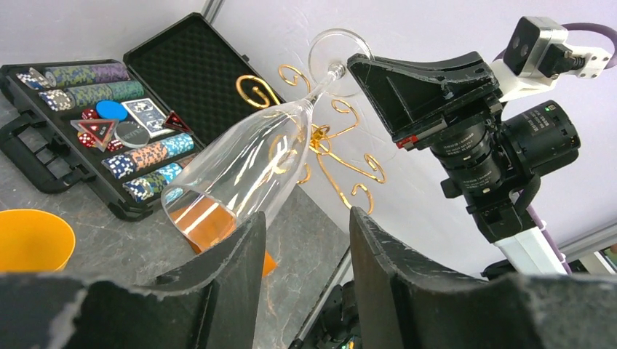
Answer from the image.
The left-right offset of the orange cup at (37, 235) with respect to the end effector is 296 millimetres to the left.
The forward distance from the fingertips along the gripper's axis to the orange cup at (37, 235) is 85 millimetres.
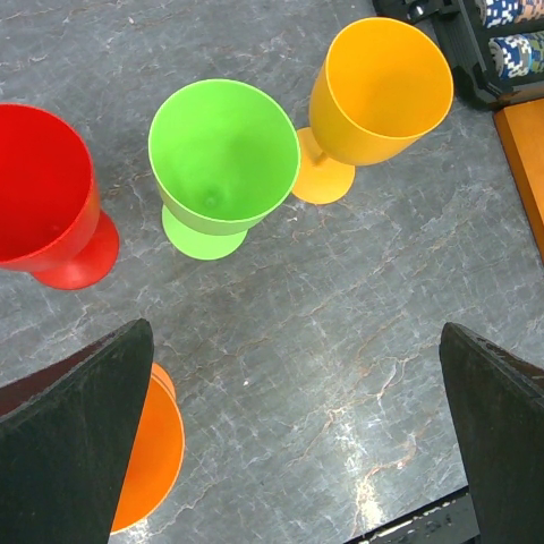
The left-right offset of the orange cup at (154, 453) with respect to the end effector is 76 millimetres to the left.
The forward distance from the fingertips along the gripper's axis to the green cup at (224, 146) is 203 millimetres.
